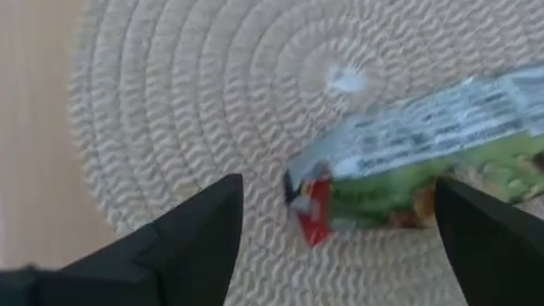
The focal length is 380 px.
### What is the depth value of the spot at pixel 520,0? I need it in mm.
139 millimeters

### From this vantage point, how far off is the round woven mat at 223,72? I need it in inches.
6 inches

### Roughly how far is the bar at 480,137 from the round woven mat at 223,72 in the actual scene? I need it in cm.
9 centimeters

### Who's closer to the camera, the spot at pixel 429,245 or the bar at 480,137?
The bar at 480,137

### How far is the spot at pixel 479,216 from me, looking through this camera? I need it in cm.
8 centimeters

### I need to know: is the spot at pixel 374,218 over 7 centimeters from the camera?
Yes

